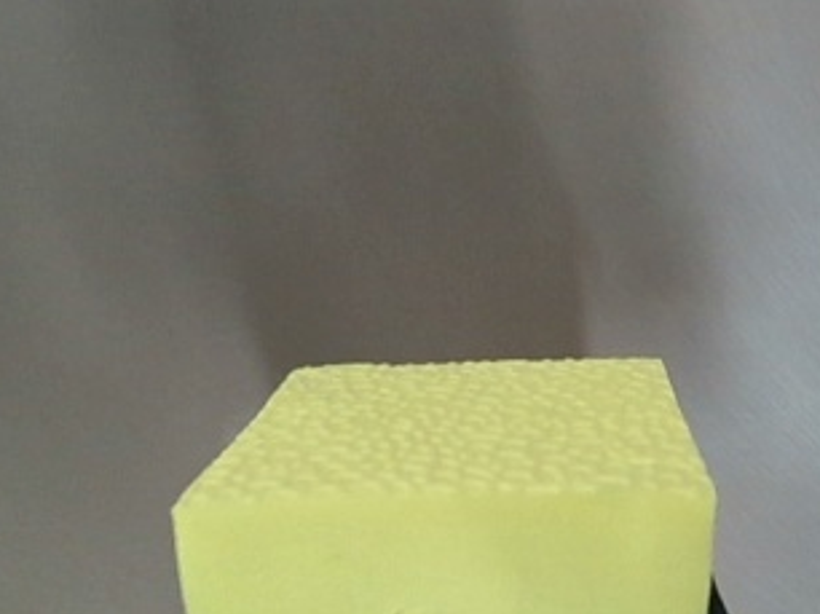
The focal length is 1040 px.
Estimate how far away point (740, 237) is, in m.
0.222
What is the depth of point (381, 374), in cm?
16.1
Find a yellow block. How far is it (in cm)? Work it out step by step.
Position in the image: (446, 564)
Edge pixels: (183, 596), (706, 596)
Span in pixels = 706 − 183 = 523 px
Real span ≈ 5.7 cm
Distance = focal length × real span ÷ span in pixels = 1040 × 5.7 ÷ 523 = 11.3 cm
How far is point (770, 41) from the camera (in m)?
0.218
